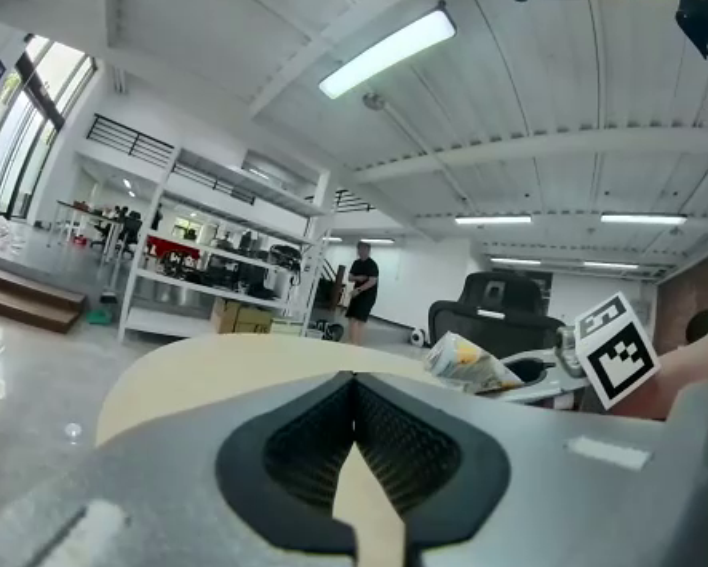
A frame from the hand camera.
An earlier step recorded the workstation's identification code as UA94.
Question: What distance separates point x=203, y=160 from the camera? Roughly is fine. Reply in plain English.
Answer: About 188 cm.

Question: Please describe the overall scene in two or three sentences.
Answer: The photo shows a spacious indoor workspace with white walls, a high ceiling and bright strip lights, viewed from behind a dark gripper. A pale, rounded tabletop lies ahead, with a crumpled printed package and a device bearing black-and-white markers towards the right. In the background, a person stands near a white shelving unit filled with assorted equipment.

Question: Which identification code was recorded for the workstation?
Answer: The identification code recorded for the workstation was UA94.

Question: Please tell me the depth of the spot at x=469, y=361 as seen from the camera. Roughly is fine. Reply in plain English.
Answer: It's roughly 23 cm from the lens.

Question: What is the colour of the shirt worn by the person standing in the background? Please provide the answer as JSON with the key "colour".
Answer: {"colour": "black"}

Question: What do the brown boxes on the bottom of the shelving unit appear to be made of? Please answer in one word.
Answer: Cardboard

